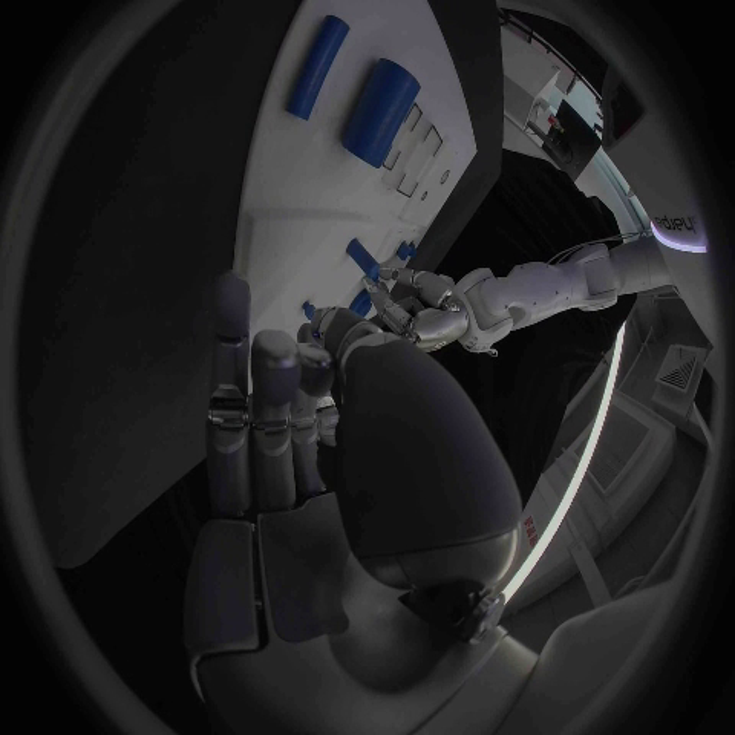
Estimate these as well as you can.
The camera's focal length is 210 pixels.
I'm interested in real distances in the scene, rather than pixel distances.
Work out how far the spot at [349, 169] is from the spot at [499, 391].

934 millimetres.

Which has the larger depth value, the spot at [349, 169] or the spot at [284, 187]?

The spot at [349, 169].

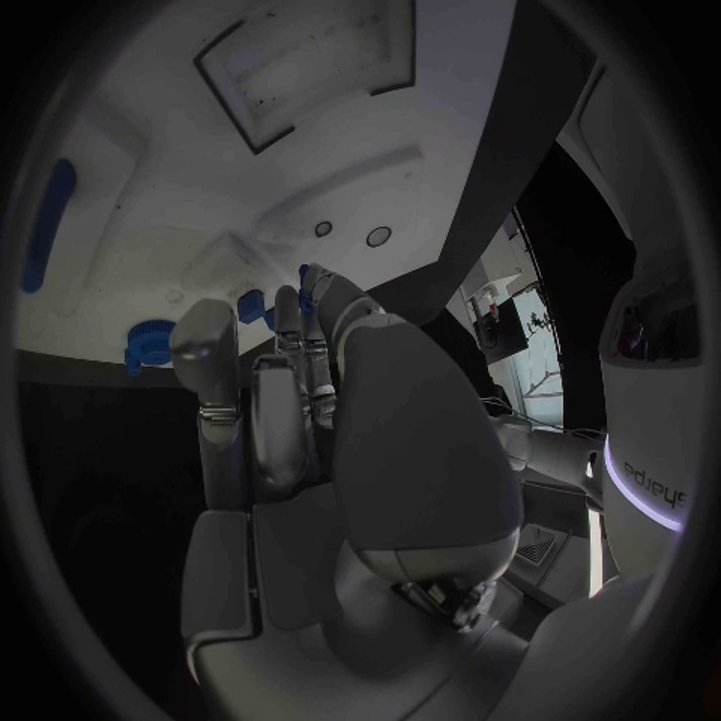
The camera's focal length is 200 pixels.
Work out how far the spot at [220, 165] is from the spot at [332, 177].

59 millimetres.

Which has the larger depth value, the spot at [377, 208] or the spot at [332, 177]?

The spot at [377, 208].

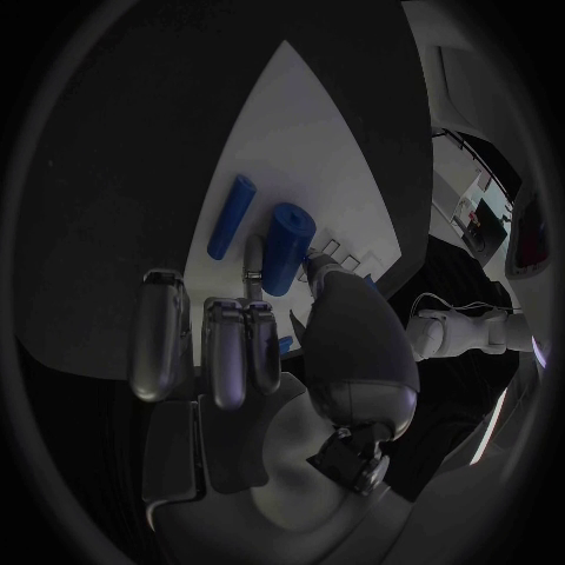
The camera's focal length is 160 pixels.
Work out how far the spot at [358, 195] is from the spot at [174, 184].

156 millimetres.

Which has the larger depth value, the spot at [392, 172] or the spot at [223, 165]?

The spot at [392, 172].

